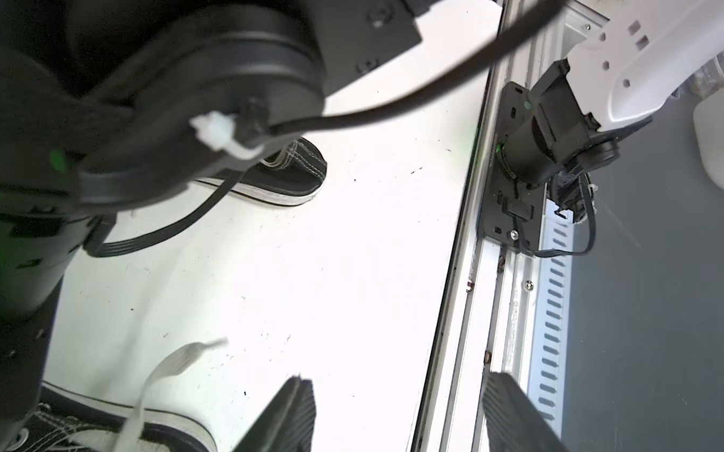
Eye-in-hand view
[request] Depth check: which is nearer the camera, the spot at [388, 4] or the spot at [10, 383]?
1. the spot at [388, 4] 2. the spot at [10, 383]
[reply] 1
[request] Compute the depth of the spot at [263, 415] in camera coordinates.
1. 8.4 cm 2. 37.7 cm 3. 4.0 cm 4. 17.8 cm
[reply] 1
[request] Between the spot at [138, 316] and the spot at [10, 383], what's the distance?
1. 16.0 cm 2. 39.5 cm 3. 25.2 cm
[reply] 1
